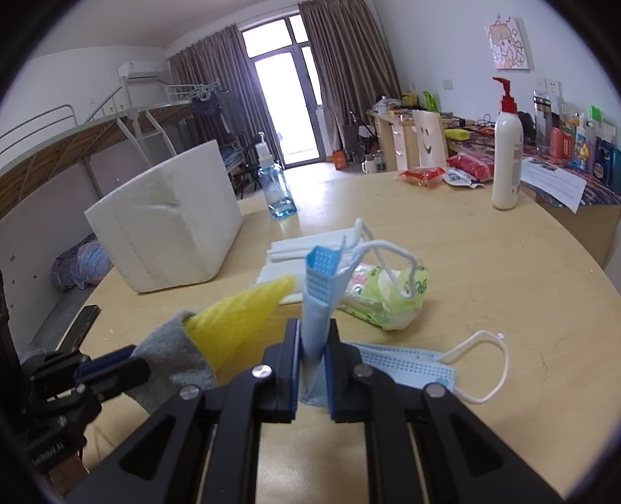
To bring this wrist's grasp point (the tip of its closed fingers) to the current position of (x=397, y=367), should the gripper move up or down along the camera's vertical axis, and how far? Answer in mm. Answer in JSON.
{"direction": "down", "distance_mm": 27}

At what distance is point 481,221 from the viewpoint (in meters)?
0.255

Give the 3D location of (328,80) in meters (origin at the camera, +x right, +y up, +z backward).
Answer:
(0.246, 2.536, -2.567)

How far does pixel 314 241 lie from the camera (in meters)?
0.288

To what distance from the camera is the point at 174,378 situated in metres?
0.112

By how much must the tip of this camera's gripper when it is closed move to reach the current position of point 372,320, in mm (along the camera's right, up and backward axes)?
(47, -8, -48)

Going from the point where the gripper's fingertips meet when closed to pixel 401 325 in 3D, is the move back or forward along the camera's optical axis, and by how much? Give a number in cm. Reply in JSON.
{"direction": "forward", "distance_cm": 2.8}

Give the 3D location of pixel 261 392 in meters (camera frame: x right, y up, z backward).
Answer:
(-0.017, -0.043, -0.070)

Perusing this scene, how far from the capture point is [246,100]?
112.09 inches

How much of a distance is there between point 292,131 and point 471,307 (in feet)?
12.462

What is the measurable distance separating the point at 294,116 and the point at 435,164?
3114mm

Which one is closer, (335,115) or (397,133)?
(397,133)

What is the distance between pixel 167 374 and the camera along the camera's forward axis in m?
0.110

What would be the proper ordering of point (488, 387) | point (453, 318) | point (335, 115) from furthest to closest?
1. point (335, 115)
2. point (453, 318)
3. point (488, 387)

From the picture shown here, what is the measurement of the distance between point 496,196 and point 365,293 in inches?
10.76

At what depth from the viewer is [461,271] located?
0.201 m

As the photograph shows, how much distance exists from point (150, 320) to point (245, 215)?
263 millimetres

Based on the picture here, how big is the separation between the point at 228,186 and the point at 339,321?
0.289m

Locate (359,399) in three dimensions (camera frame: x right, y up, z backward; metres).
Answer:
(0.016, -0.045, -0.069)

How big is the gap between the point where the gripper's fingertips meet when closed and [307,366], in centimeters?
2.8

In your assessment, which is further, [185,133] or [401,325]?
[185,133]

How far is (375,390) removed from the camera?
0.220 ft

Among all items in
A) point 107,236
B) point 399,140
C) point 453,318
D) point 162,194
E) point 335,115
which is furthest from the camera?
point 335,115

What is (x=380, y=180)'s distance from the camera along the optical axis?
1.397 ft

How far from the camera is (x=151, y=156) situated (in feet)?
8.171

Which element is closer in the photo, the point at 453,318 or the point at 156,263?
the point at 453,318

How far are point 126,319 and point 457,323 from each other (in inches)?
16.03
